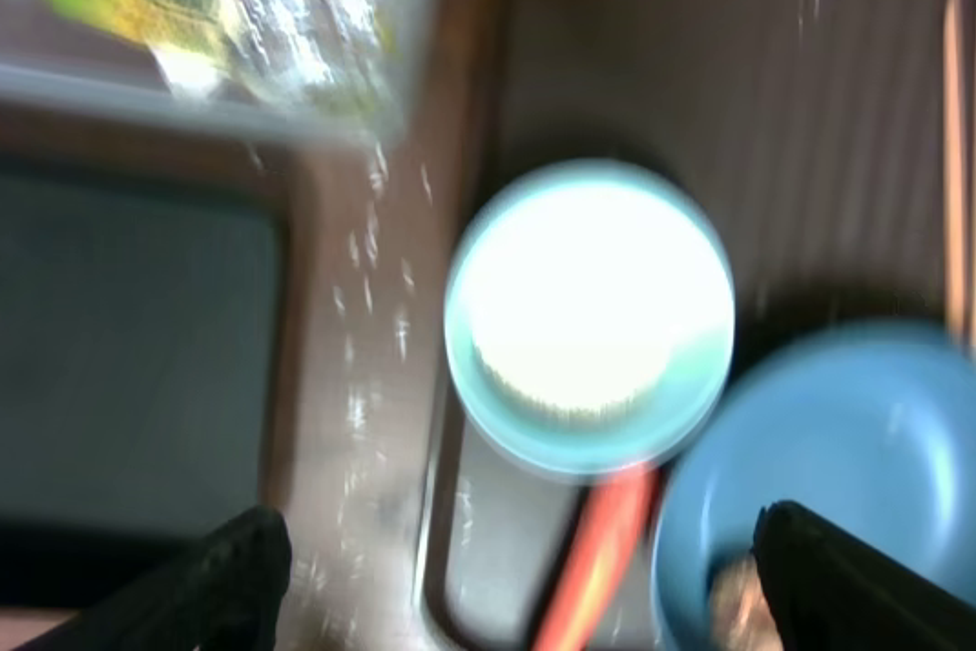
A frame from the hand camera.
To drop the light-blue cup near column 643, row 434 out of the shot soonest, which way should the camera pan, right or left?
Answer:
Left.
Which side of the light-blue cup do I nudge, right or left, so it ends up closer to the middle of the image?
Answer:
Right.
